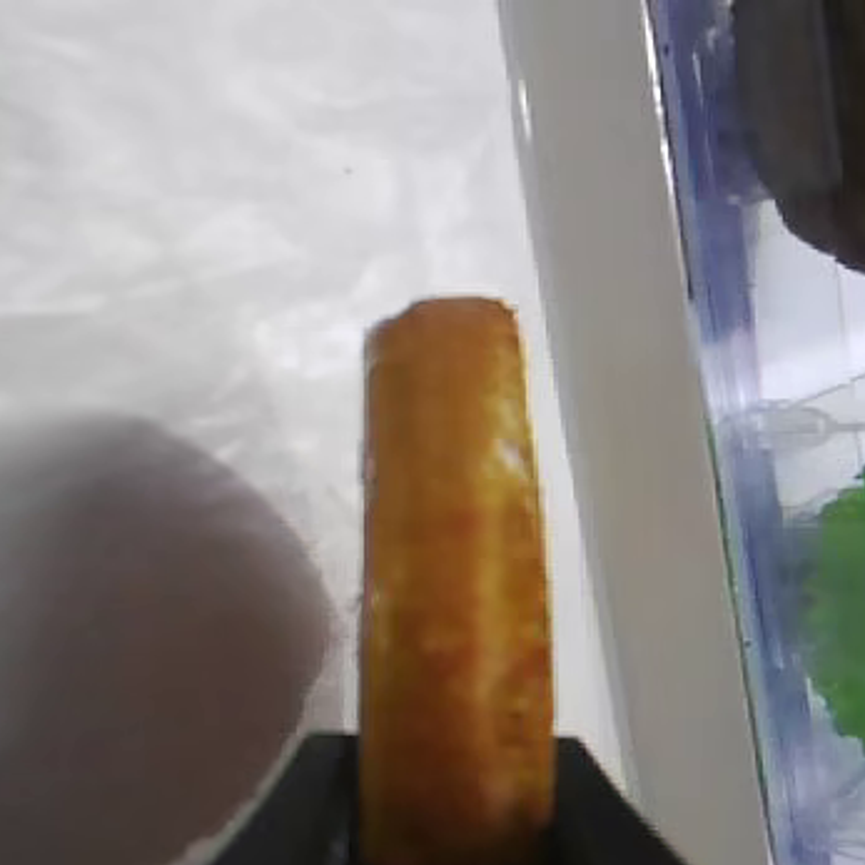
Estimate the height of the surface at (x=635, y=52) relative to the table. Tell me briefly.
Relative to the table, the height of the surface at (x=635, y=52) is 1.8 centimetres.
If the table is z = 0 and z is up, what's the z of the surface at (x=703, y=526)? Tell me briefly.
Relative to the table, the height of the surface at (x=703, y=526) is 1.8 centimetres.
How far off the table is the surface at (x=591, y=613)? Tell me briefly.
Measured up from the table, the surface at (x=591, y=613) is at 0.0 centimetres.
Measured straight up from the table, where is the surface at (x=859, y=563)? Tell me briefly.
Measured up from the table, the surface at (x=859, y=563) is at 1.8 centimetres.
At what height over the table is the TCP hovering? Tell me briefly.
The fingertips are 7.0 centimetres off the table.
